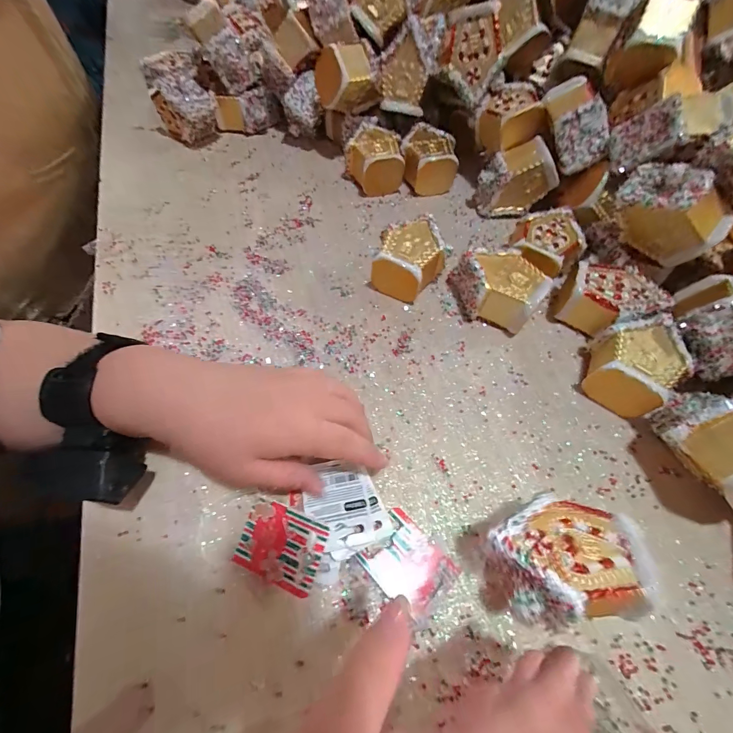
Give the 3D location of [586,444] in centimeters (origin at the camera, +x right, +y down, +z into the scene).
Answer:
(17.6, 6.3, 28.3)

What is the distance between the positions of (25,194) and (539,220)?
59.7 centimetres

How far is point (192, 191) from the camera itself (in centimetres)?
43.0

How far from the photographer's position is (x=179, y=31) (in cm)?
69.0

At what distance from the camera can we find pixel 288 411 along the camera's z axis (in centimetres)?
21.7

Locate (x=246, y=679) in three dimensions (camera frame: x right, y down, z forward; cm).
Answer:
(-7.1, 18.4, 20.7)

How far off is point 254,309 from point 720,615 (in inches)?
16.38

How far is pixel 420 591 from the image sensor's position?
22.5cm

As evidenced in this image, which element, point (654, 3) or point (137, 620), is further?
point (654, 3)

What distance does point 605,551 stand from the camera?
0.195 meters

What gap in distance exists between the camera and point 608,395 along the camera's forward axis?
288mm

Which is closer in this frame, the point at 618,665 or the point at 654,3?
the point at 618,665

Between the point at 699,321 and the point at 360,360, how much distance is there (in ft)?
0.912

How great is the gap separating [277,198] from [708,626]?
536mm

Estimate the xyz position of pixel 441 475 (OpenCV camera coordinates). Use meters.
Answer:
(0.057, 0.083, 0.268)

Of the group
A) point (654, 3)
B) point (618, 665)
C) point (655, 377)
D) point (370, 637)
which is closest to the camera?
point (370, 637)

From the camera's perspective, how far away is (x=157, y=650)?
0.212m

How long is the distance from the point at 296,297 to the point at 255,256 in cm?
7.6

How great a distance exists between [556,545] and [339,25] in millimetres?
567

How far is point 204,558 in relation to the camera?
0.234 m

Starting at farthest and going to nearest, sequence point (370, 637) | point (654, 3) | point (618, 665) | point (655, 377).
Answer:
1. point (654, 3)
2. point (655, 377)
3. point (618, 665)
4. point (370, 637)

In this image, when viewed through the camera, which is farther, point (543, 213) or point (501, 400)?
point (543, 213)

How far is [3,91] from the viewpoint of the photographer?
1.380ft
